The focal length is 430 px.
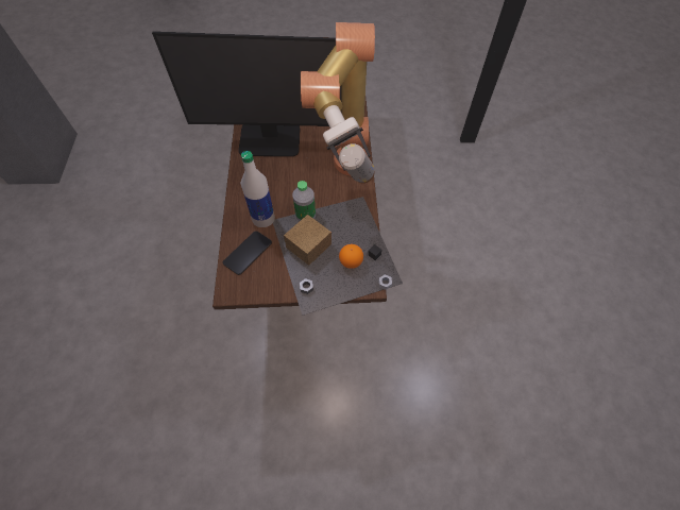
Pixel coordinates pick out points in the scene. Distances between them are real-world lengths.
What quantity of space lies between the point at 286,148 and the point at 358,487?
1351 mm

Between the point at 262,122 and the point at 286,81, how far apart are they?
0.674 feet

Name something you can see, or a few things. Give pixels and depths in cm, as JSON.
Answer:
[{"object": "monitor", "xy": [245, 84], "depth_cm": 144.1}, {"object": "phone", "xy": [247, 253], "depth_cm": 139.7}, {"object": "bottle", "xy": [304, 201], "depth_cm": 136.7}]

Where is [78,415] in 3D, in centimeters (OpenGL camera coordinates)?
(-106.5, -65.7, -186.2)

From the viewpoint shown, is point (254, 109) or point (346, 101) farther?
point (254, 109)

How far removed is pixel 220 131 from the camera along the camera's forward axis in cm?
269.3

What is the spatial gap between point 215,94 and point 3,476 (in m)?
1.647

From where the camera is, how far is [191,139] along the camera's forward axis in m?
2.655

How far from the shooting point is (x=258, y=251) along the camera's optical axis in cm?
140.1

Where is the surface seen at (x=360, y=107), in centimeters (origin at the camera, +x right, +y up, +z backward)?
(6.7, 46.7, -135.6)

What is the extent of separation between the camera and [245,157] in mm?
1210

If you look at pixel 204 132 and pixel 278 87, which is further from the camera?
pixel 204 132

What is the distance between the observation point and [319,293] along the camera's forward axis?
1.331 m

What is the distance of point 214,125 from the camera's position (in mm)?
2716

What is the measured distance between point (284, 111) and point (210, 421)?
4.209 ft

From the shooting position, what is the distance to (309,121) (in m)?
1.574

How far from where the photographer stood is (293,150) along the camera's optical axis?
1.622 m

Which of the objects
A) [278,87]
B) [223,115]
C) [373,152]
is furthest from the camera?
[373,152]
